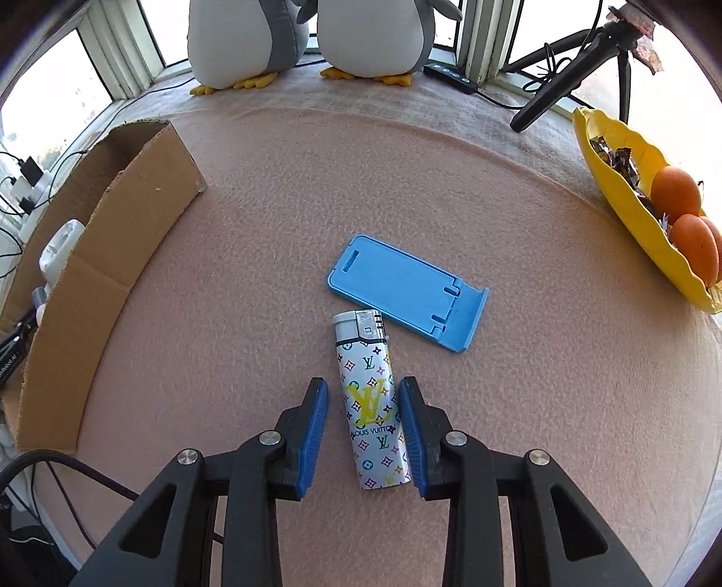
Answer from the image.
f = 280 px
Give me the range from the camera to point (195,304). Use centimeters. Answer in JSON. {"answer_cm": 14.5}
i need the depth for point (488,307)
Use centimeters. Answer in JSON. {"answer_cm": 13.8}
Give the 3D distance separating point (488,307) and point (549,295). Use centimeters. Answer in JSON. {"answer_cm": 4.5}
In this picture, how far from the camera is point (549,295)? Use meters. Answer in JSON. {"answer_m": 0.139}
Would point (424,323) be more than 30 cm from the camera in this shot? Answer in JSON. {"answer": false}
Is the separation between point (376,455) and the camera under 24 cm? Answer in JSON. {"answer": true}
